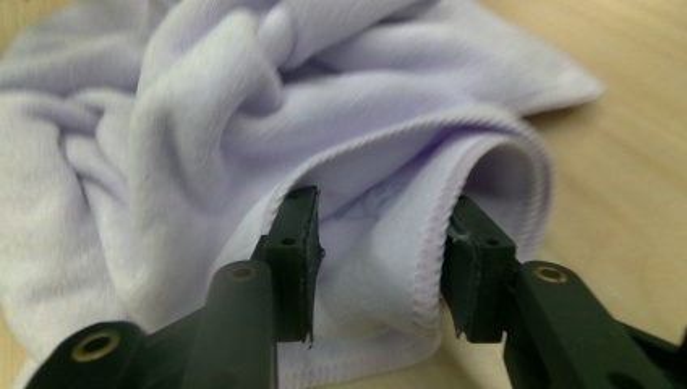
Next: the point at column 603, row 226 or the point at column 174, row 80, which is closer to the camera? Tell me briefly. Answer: The point at column 174, row 80 is nearer.
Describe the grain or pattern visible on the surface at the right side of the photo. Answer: light wood grain
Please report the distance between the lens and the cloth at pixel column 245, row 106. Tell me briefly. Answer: It's roughly 11.0 centimetres from the lens.
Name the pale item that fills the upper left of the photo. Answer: a crumpled cloth
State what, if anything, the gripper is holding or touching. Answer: The gripper's jaws are open around a fold of pale lavender cloth and appear to be touching it.
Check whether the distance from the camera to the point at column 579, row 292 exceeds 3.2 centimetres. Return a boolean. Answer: true
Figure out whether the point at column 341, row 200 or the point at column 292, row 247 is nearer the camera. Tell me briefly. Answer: Closer: the point at column 292, row 247
